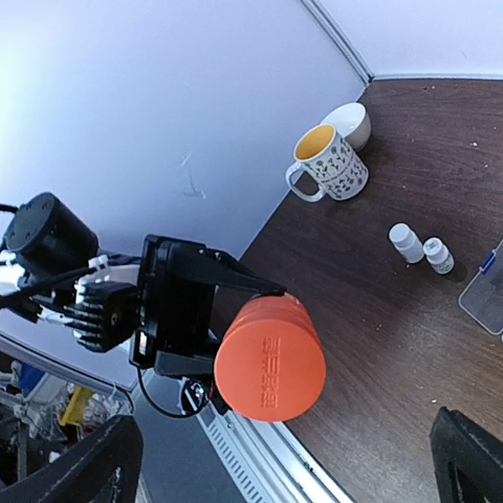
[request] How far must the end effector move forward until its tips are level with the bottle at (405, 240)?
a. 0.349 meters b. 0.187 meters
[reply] a
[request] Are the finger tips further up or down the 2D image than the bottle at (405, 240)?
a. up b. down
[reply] b
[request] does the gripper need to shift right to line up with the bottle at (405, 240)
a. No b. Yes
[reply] b
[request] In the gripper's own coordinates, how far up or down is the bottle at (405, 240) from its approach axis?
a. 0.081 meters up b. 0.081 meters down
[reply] b
